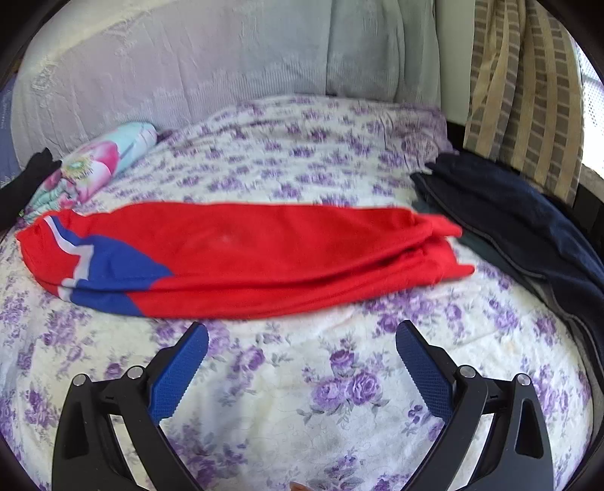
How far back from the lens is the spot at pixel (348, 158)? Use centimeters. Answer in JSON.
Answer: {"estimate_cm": 52.7}
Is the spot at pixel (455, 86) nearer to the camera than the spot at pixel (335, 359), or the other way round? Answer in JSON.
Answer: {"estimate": "spot at pixel (335, 359)"}
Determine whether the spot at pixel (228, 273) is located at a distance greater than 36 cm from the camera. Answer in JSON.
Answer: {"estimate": false}
